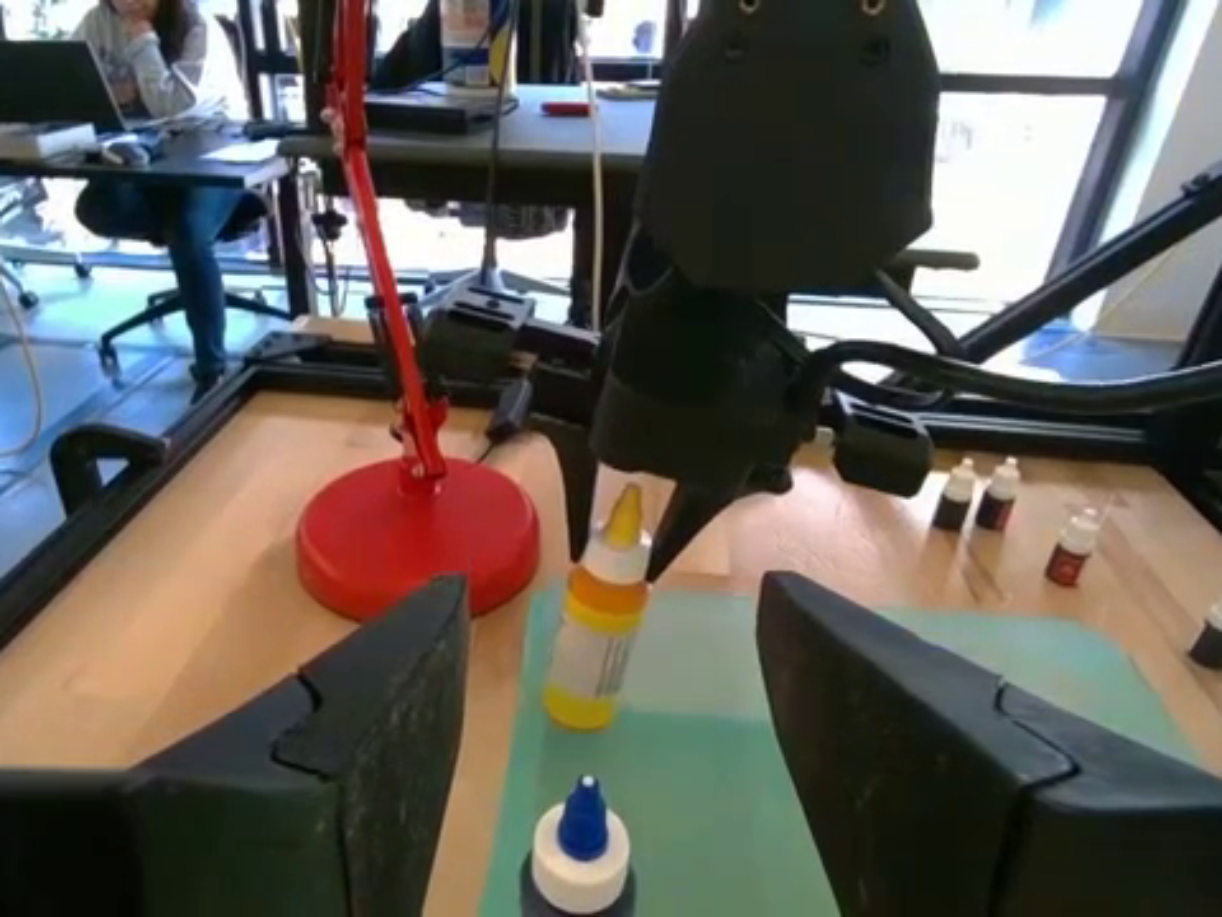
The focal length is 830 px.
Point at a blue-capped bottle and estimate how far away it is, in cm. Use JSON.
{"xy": [574, 869], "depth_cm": 22.7}
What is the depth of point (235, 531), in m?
0.525
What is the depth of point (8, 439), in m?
2.337
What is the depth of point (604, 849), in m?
0.231
